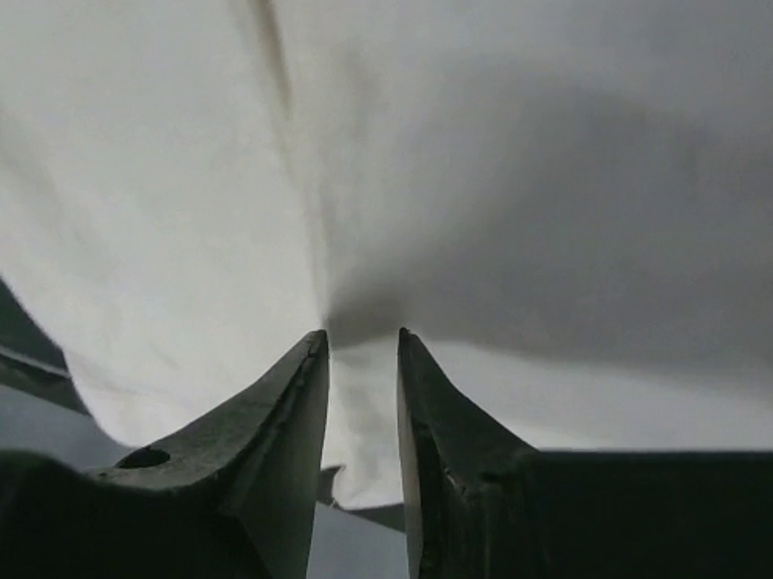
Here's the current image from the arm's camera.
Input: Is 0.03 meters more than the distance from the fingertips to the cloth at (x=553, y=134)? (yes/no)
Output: No
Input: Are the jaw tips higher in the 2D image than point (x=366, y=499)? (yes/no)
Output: Yes
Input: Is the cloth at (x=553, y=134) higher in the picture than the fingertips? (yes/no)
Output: Yes
